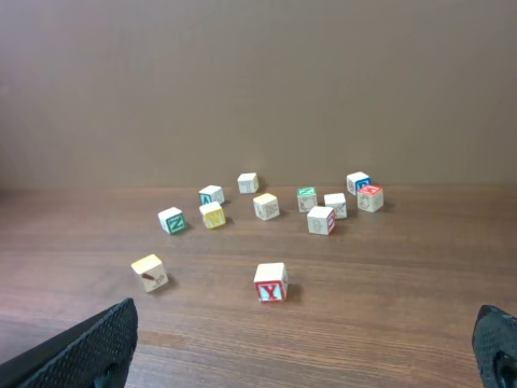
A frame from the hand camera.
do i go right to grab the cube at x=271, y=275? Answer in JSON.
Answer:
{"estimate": false}
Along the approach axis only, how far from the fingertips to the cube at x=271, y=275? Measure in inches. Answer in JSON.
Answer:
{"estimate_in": 9.3}
